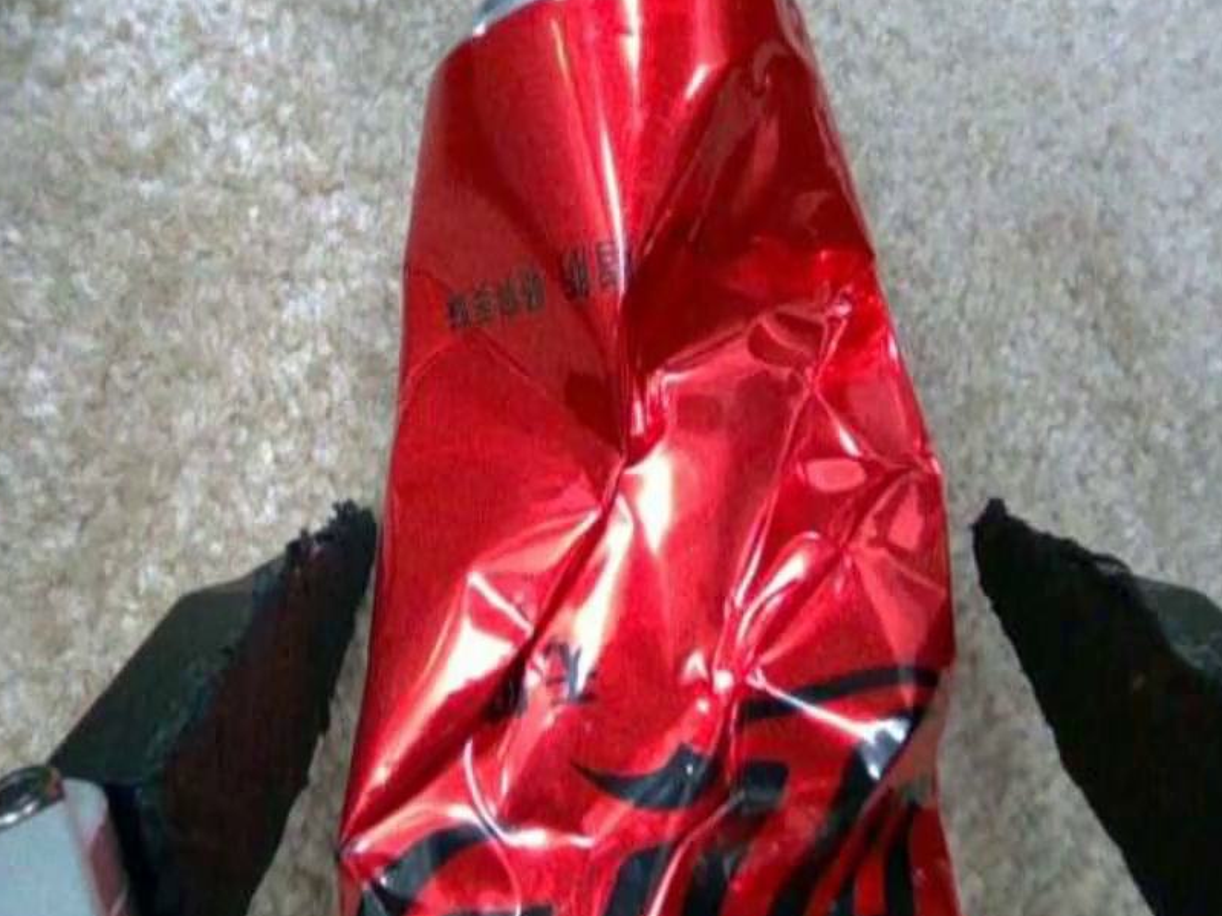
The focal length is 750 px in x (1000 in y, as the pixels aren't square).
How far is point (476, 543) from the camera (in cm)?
9.7
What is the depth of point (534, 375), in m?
0.104
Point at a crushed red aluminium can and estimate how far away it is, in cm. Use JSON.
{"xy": [643, 777], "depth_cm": 9.0}
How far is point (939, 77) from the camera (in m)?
0.164
